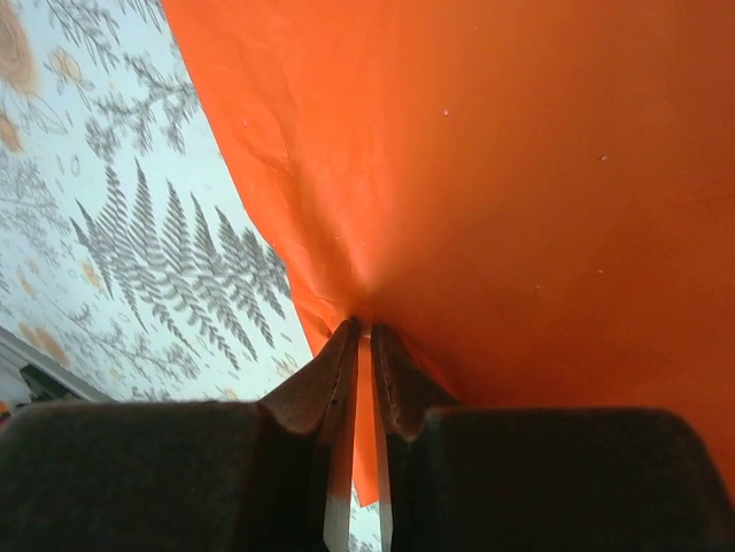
How far away from the viewer does the spot at <505, 290> sit?
Answer:
12.1 cm
Does the spot at <227, 225> fall at a range of less than 40 cm from the camera? Reply YES or NO.
Answer:
YES
Which one is more distant from the lens: the spot at <592, 269> or the spot at <71, 151>?
Answer:
the spot at <71, 151>
Let me know the depth of the spot at <456, 403>.
Answer:
8.2 cm
Quick one: depth of the spot at <409, 406>?
Answer:
8.2 cm
How far is the spot at <586, 44> from where the picture was taken?
Answer:
8.3 cm
